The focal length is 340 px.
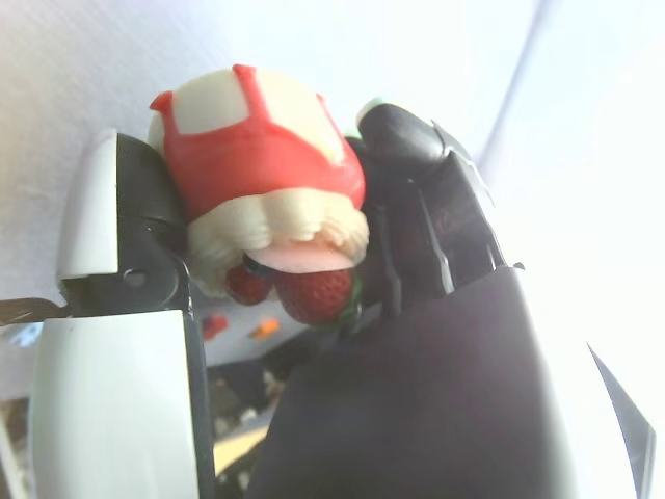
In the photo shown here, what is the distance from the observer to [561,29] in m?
0.270

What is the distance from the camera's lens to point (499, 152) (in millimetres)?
424

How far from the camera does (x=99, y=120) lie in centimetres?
14.8

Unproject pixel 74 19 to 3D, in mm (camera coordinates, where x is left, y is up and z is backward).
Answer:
(95, 83, -112)

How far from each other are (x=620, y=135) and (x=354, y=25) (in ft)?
0.917

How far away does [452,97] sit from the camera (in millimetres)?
288

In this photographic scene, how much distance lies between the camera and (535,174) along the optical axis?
41.0cm

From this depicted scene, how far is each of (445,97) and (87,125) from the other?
0.245 m

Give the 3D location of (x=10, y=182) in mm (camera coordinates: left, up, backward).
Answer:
(155, 37, -150)

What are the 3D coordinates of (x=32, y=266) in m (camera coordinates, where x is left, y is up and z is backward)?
(0.195, -0.001, -0.203)

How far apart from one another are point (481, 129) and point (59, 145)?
14.30 inches

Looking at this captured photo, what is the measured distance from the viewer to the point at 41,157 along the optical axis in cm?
14.8

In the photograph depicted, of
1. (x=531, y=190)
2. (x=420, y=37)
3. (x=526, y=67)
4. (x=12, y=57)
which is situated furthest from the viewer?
(x=531, y=190)

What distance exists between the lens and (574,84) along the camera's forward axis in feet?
0.995

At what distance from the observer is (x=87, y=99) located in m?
0.137

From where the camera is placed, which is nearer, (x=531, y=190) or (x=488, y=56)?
(x=488, y=56)

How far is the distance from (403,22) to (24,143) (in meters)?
0.195

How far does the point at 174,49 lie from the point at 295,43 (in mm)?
57

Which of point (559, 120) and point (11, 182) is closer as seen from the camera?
point (11, 182)

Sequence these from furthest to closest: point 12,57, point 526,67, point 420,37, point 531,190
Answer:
point 531,190 > point 526,67 > point 420,37 > point 12,57

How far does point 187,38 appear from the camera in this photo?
0.138 metres

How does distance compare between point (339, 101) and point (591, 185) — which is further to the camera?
point (591, 185)

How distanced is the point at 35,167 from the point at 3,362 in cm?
23.7
